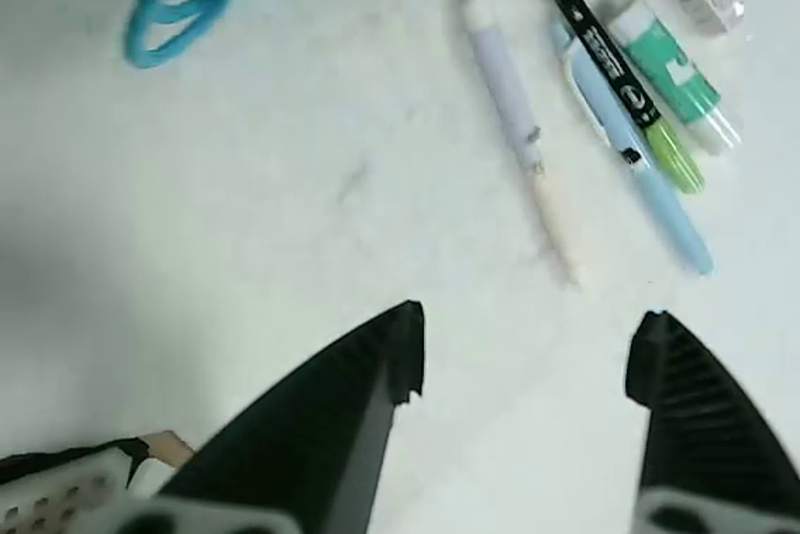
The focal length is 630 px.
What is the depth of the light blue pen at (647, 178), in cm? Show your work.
Physical span ≈ 13.9 cm
Opposite edges: (553, 26), (705, 273)
Span in the image = √((705 − 553)² + (273 − 26)²) = 290 px
Distance from the camera = focal length × physical span ÷ span in the image = 630 × 13.9 ÷ 290 = 30.2 cm
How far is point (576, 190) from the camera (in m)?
0.29
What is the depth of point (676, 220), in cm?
29.9
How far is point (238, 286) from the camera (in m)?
0.26
